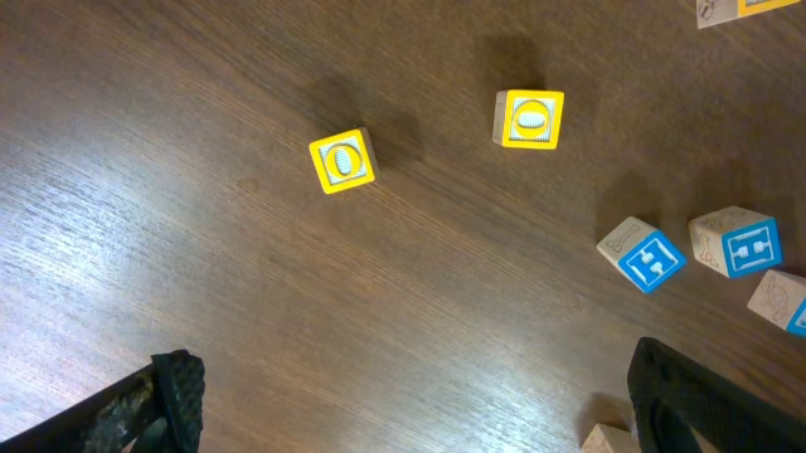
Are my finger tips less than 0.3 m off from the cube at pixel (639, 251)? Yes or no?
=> Yes
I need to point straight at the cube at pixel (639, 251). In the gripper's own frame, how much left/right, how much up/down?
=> 0.139 m right, then 0.045 m down
